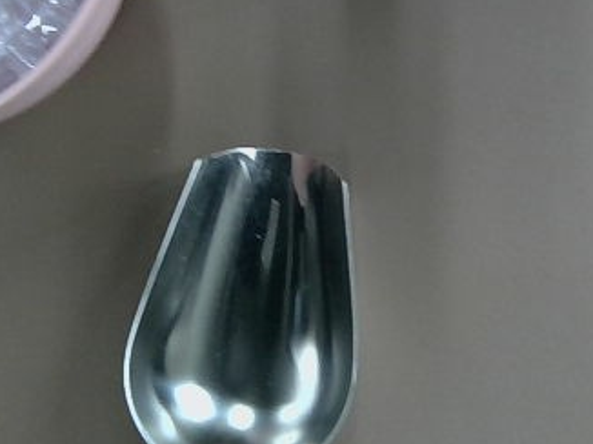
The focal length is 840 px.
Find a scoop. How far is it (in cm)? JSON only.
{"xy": [237, 366], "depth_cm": 36.6}
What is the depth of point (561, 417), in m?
0.38
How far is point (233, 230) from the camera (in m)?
0.38
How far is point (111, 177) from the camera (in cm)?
40.8
